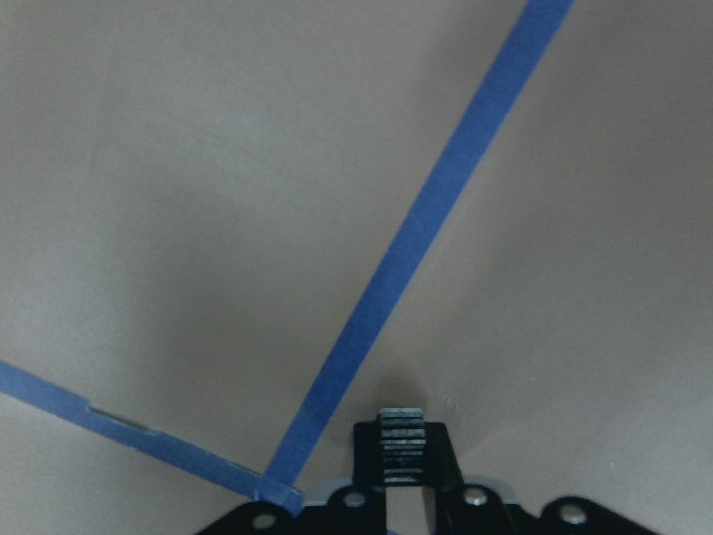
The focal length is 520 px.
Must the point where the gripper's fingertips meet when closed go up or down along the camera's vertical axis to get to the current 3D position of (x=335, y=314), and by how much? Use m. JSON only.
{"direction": "up", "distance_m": 0.044}

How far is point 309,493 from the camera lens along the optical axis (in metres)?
0.16

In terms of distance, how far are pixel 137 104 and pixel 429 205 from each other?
81mm

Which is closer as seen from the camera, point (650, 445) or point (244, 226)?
point (244, 226)

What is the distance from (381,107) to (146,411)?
0.11 meters

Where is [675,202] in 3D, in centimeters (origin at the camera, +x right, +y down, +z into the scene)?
(8.7, -1.8, 14.1)

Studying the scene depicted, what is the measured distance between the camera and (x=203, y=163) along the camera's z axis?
13.8 cm

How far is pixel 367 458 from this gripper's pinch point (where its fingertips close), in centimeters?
2.9

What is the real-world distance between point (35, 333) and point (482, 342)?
0.13m

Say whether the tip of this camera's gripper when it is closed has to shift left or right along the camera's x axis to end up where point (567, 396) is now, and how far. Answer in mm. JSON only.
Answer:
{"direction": "right", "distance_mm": 51}

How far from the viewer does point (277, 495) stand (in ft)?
0.55

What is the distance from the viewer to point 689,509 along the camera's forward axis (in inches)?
6.72

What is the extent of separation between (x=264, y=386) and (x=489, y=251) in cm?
7.8

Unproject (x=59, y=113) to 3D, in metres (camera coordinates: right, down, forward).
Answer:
(-0.078, -0.041, 0.134)

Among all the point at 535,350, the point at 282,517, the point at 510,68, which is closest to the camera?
the point at 282,517

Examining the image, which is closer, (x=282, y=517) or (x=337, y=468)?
(x=282, y=517)

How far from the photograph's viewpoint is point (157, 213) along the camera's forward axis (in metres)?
0.14

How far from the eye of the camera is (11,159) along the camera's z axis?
0.451ft

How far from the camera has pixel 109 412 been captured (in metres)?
0.16

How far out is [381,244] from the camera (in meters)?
0.14

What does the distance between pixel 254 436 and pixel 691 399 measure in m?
0.14

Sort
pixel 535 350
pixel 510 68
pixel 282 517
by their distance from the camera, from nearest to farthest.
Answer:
pixel 282 517 → pixel 510 68 → pixel 535 350

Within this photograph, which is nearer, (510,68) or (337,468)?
(510,68)

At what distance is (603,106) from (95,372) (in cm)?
16.2

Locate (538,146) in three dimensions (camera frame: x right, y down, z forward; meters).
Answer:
(0.048, -0.033, 0.137)

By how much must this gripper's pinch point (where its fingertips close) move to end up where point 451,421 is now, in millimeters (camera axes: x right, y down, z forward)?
(16, -10, 1)

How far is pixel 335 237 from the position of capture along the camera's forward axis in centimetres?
14.4
